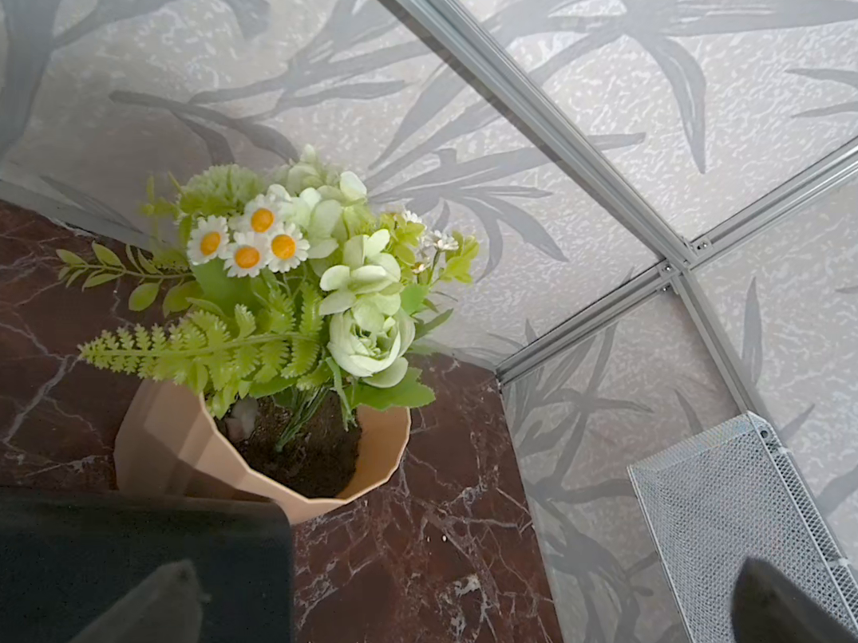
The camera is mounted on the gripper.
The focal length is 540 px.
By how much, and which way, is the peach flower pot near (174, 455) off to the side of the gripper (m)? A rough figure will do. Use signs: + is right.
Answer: -0.20
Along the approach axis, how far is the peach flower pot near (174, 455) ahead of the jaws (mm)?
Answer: 216
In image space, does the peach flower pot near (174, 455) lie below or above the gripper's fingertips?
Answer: above
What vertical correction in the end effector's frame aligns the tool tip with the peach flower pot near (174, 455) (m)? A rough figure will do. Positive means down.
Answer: 0.17
